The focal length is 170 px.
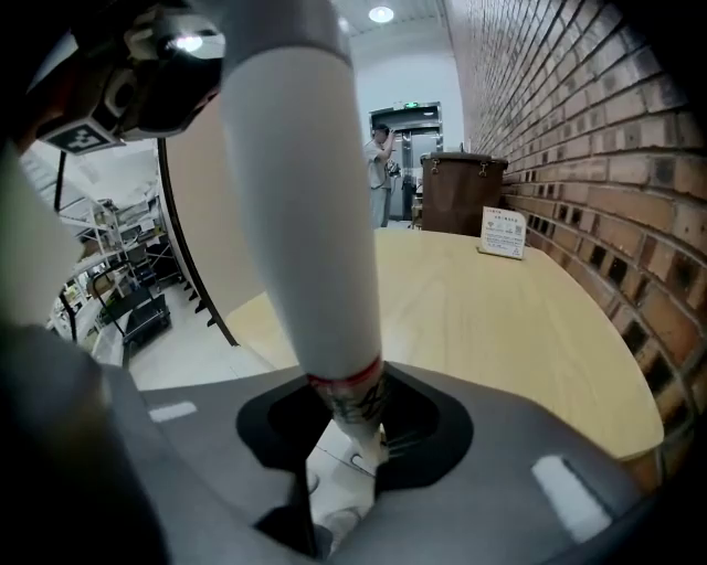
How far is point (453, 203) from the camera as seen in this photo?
690 millimetres

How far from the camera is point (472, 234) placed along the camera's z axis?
0.703 metres

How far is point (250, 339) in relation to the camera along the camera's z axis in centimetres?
17.0

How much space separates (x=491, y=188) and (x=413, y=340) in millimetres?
840

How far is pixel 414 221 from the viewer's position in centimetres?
225.6

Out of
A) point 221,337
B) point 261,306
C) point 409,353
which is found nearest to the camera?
point 409,353

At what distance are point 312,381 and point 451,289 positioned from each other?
240mm

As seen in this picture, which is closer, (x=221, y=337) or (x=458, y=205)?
(x=458, y=205)

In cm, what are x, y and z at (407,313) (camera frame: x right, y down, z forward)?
(6.4, 4.2, 20.1)

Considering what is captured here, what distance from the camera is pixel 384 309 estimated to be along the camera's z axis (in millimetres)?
212

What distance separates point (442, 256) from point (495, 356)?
26.7 centimetres

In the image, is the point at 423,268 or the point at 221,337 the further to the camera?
the point at 221,337

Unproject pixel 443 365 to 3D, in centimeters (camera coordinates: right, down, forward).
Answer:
(8.0, 7.8, 13.3)

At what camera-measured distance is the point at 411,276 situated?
0.933ft

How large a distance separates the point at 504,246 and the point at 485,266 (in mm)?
112

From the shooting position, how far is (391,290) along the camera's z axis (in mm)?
249

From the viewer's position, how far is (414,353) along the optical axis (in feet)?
0.490

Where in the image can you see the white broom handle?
[304, 221]
